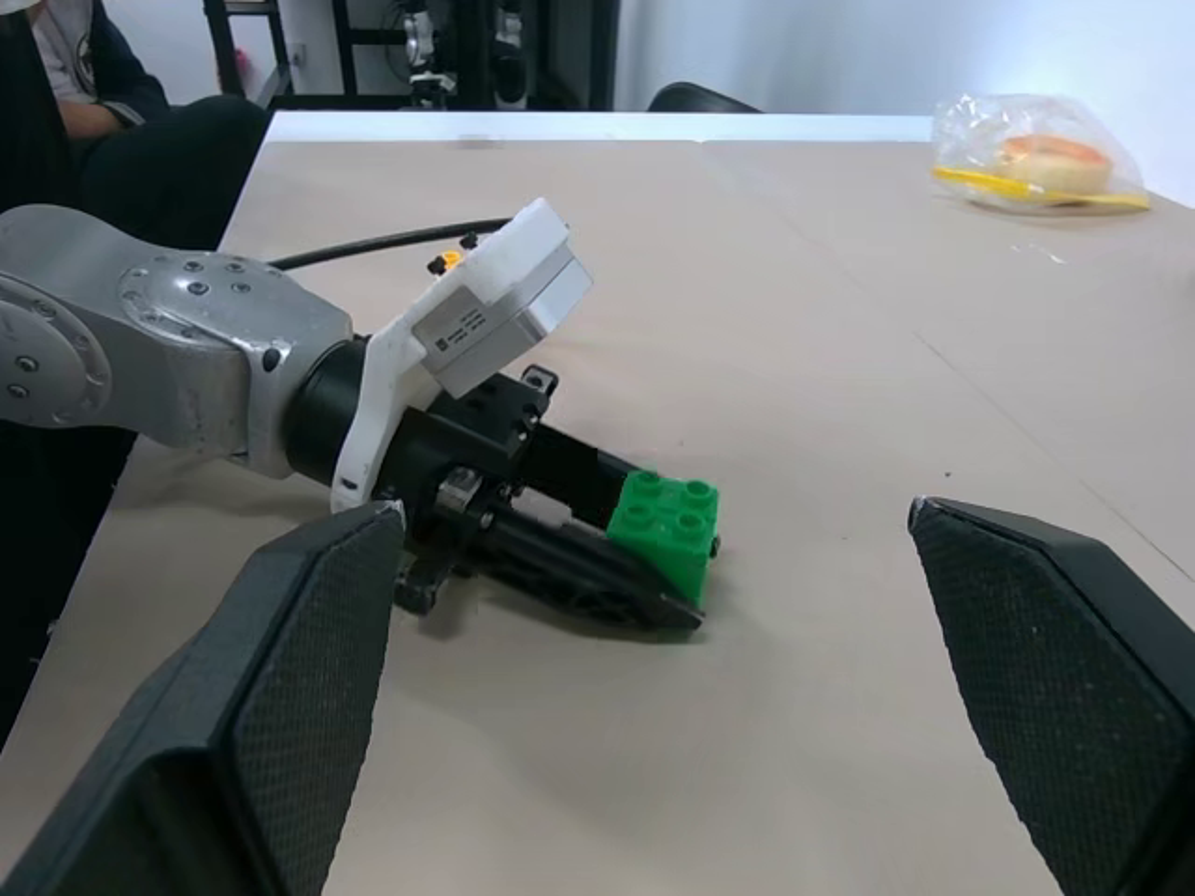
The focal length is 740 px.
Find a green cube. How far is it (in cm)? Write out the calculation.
Location: (665, 518)
Edge pixels: (610, 525), (712, 547)
Size in pixels = sqrt((712 - 610)**2 + (547 - 525)**2) = 104 px
True size ~ 3.0 cm
Distance = focal length * true size / size in pixels = 740 * 3.0 / 104 = 21.3 cm
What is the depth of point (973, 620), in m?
0.086
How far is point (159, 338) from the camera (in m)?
0.200
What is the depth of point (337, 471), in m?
0.205
